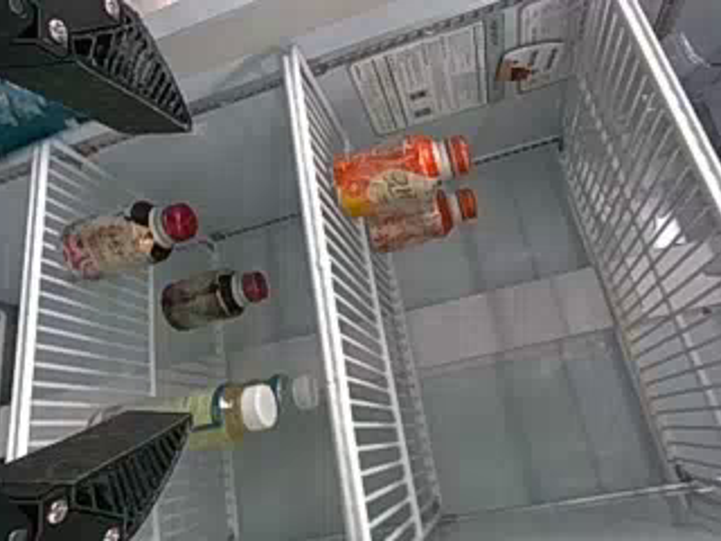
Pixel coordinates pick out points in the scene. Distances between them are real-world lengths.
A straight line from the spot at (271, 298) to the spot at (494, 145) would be 15.8 inches long.
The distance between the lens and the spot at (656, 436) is 22.8 inches.
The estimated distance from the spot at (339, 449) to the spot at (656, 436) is 17.8 inches.
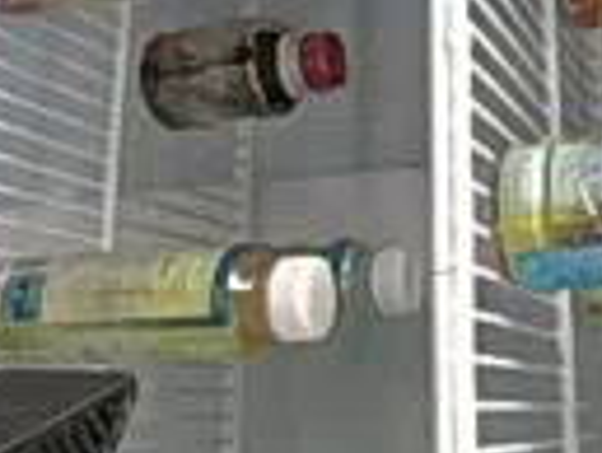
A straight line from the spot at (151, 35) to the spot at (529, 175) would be 16.3 inches long.
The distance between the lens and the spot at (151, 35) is 29.5 inches.
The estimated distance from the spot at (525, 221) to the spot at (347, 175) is 15.1 inches.
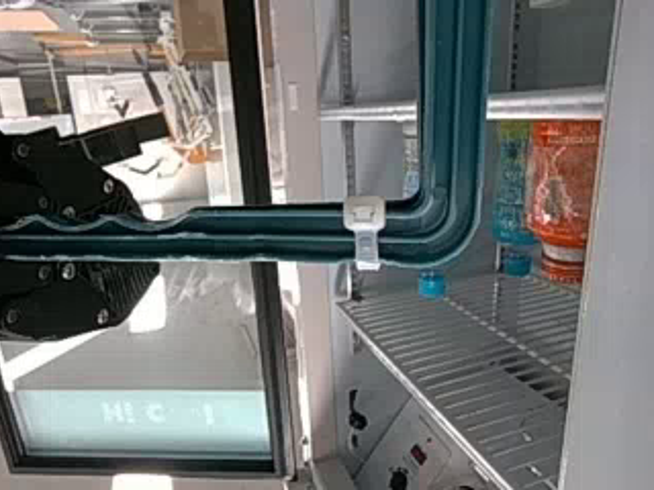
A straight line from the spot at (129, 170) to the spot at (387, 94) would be 16.2 inches long.
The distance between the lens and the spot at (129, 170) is 26.7 inches.
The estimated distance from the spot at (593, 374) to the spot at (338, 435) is 23.6 inches.
